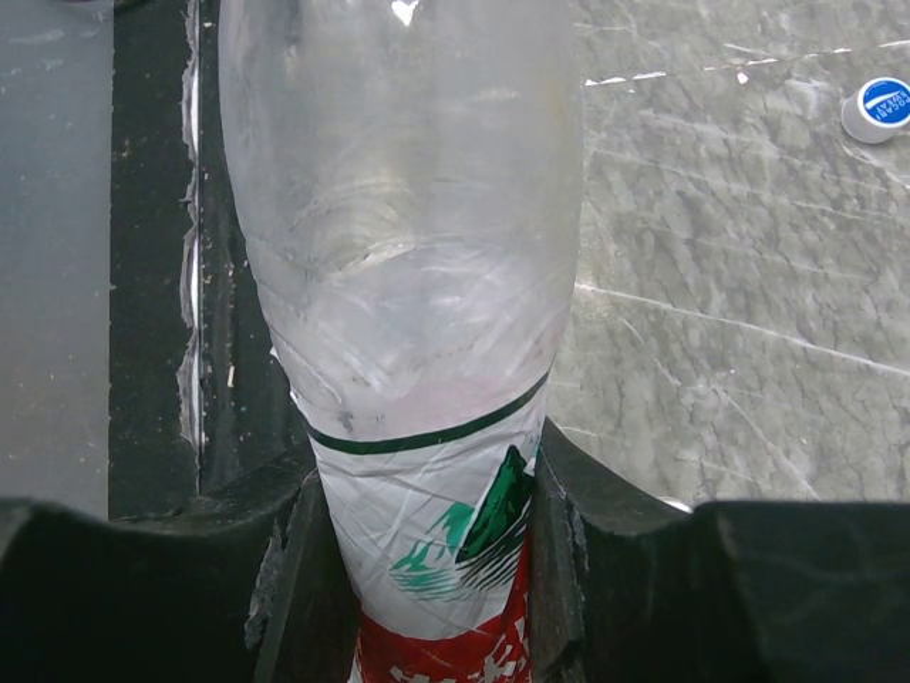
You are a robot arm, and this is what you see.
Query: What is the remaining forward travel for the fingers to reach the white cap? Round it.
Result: roughly 19 centimeters
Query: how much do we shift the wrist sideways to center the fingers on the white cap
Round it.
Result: 22 centimeters to the right
